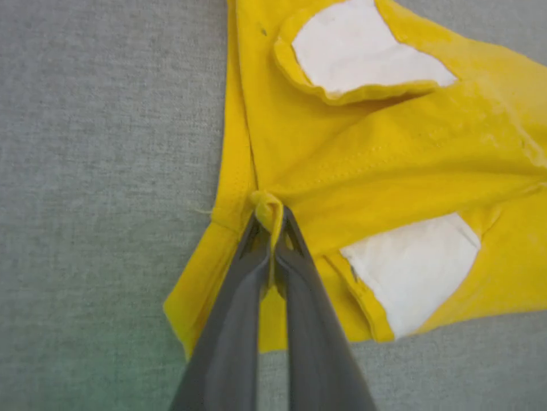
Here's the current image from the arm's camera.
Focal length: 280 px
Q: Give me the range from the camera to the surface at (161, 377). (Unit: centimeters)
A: It's roughly 9.5 cm from the lens.
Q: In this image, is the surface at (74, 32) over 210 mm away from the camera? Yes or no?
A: no
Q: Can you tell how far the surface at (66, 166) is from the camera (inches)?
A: The camera is 3.8 in from the surface at (66, 166).
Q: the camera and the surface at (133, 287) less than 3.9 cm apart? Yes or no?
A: no
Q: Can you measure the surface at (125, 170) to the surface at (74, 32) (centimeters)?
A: Roughly 6.4 cm.
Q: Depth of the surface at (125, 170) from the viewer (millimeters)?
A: Estimated at 102 mm.
